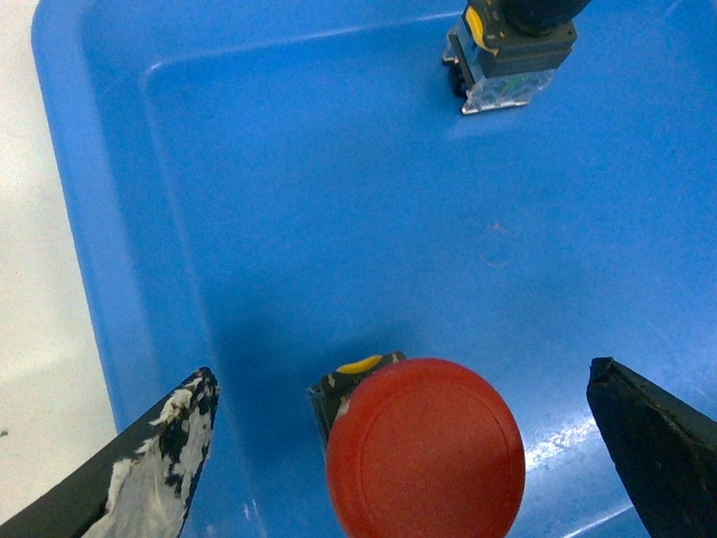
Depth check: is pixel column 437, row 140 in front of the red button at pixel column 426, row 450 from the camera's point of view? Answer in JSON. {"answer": false}
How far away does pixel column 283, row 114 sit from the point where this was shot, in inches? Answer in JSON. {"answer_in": 6.9}
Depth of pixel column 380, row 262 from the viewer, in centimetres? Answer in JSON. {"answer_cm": 16.9}
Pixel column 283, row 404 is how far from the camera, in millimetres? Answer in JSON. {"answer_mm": 151}
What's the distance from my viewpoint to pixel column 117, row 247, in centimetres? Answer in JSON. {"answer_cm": 12.8}
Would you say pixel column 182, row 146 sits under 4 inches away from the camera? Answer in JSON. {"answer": false}
